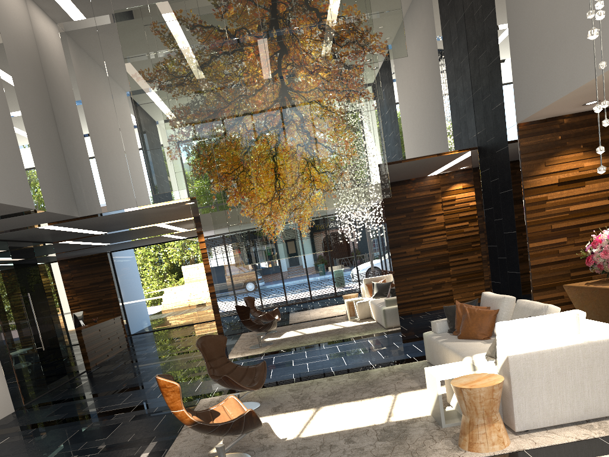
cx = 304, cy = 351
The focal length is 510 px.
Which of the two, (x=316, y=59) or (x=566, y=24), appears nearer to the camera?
(x=566, y=24)

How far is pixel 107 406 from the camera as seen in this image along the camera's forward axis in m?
7.53

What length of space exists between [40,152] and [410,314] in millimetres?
7479

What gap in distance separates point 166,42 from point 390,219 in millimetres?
5643

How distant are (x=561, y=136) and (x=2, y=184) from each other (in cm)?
671

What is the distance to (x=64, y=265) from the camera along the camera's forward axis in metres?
16.5

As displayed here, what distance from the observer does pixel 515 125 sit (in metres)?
6.44

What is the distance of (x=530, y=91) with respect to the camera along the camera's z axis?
19.5 feet

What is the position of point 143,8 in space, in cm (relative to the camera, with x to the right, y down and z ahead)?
(-203, -433, 647)

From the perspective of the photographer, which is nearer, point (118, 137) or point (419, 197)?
point (118, 137)

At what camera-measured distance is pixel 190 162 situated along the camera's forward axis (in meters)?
6.82

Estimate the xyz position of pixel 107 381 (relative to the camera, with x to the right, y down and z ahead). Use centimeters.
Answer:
(-367, 55, 959)

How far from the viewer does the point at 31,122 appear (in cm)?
676

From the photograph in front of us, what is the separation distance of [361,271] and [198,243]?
10041 mm

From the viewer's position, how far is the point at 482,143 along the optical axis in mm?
7560

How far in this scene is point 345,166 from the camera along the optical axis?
6.88 metres

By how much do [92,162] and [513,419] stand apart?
690cm

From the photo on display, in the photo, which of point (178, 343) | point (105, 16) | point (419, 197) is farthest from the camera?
point (178, 343)

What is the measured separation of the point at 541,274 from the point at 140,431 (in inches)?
215

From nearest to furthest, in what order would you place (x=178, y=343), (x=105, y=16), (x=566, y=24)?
(x=566, y=24)
(x=105, y=16)
(x=178, y=343)

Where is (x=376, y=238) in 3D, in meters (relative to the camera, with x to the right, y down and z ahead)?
(1.11, -1.75, 7.97)

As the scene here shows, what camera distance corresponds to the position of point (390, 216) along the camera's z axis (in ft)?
35.3
